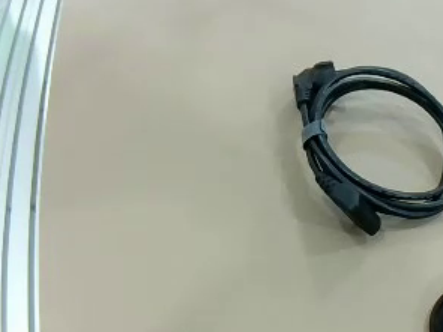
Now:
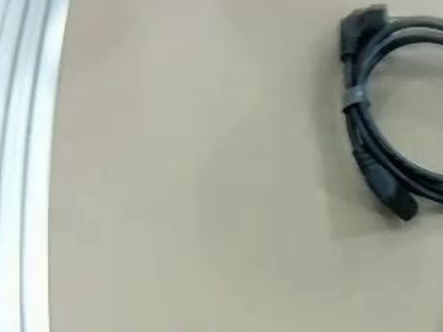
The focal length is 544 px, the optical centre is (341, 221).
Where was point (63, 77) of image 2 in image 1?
[48, 134]
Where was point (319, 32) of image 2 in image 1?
[276, 89]
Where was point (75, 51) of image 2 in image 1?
[58, 114]
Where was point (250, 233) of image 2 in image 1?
[229, 255]
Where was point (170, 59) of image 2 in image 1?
[145, 117]
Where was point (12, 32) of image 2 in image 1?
out of view
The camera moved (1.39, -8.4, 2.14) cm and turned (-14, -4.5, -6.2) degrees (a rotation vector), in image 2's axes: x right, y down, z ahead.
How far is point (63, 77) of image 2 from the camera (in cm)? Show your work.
Same point in image 1: (48, 134)
Lens distortion: too large to triangulate
Depth ≈ 36.9 cm
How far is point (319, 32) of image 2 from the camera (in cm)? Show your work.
Same point in image 1: (276, 89)
Lens distortion: too large to triangulate
Depth ≈ 42.6 cm
